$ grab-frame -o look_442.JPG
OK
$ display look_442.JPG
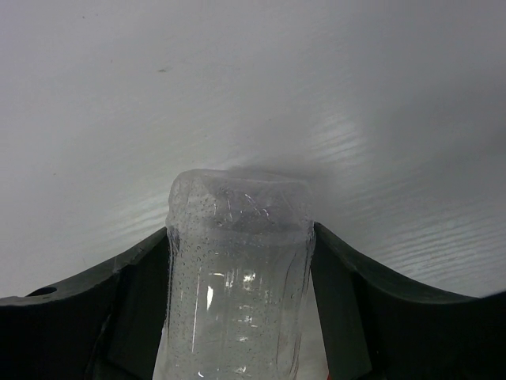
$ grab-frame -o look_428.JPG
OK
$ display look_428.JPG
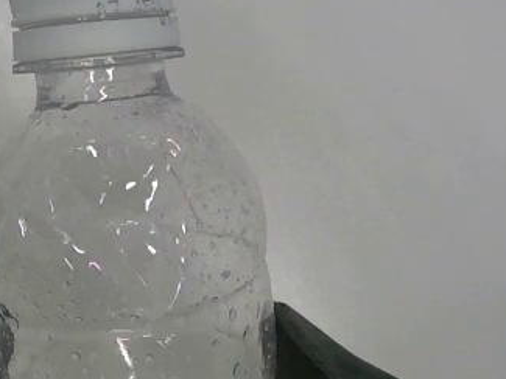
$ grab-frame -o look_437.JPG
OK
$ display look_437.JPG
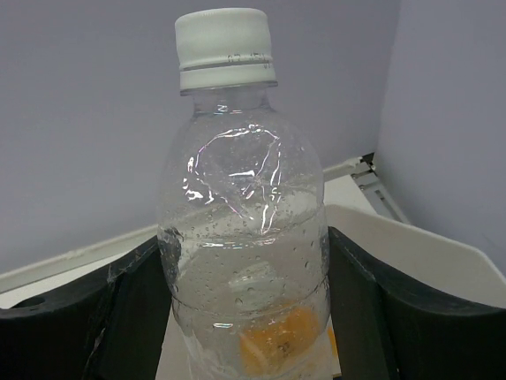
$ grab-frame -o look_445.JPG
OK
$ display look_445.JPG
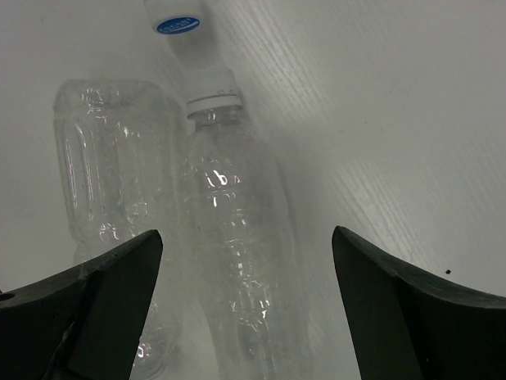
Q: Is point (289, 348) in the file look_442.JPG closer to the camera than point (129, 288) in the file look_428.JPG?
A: No
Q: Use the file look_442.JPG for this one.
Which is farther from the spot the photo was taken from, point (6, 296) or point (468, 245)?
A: point (6, 296)
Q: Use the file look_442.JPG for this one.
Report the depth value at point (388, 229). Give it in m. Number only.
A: 0.169
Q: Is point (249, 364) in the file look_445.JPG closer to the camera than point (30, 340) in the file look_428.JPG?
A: No
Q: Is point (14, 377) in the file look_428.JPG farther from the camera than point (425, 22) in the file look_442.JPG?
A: No
